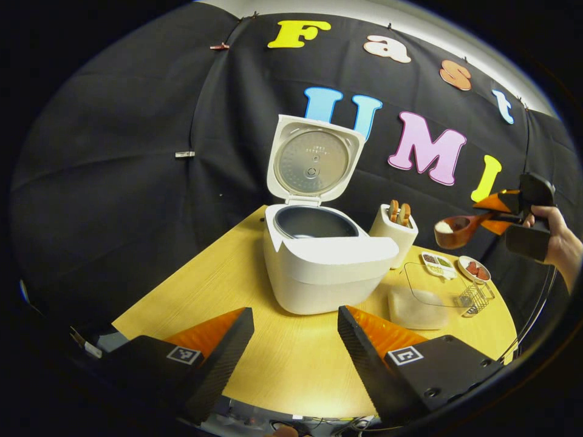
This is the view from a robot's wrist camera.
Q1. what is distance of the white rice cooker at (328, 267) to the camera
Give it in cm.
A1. Looks like 26.7 cm.

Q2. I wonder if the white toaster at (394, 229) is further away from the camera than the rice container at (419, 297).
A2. yep

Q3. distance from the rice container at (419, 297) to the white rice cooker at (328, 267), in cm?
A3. They're about 34.8 cm apart.

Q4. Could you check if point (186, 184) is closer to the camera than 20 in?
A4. nope

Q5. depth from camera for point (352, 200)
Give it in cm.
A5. The camera is 79.1 cm from point (352, 200).

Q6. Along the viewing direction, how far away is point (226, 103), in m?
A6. Depth: 0.717 m.

